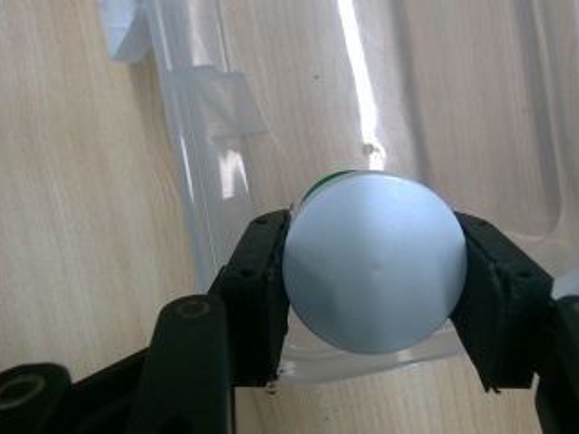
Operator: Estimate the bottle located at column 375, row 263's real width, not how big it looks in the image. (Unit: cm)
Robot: I'd put it at 4.0 cm.
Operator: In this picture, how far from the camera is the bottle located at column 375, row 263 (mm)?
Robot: About 84 mm from the camera.
